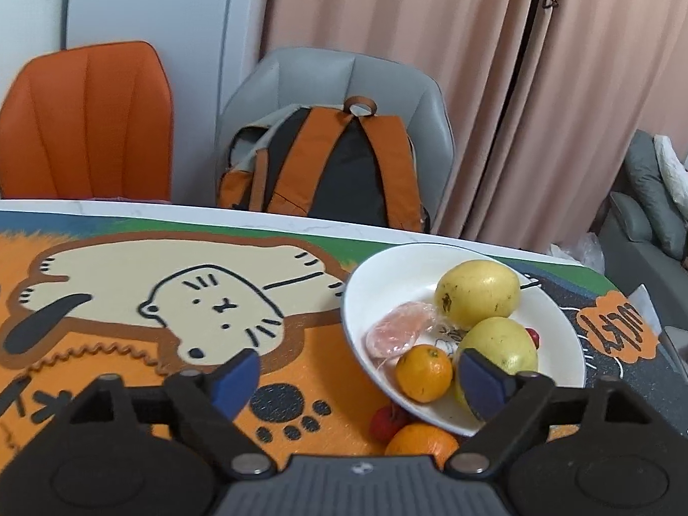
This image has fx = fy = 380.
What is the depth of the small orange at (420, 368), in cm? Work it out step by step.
Actual size ≈ 3.7 cm
Edge pixels: (407, 351), (442, 395)
Size in pixels = √((442 - 407)² + (395 - 351)²) = 56 px
Distance from the camera = focal length · actual size / size in pixels = 380 · 3.7 / 56 = 25.1 cm
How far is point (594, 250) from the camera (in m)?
1.72
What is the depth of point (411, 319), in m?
0.27
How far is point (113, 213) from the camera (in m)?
0.36
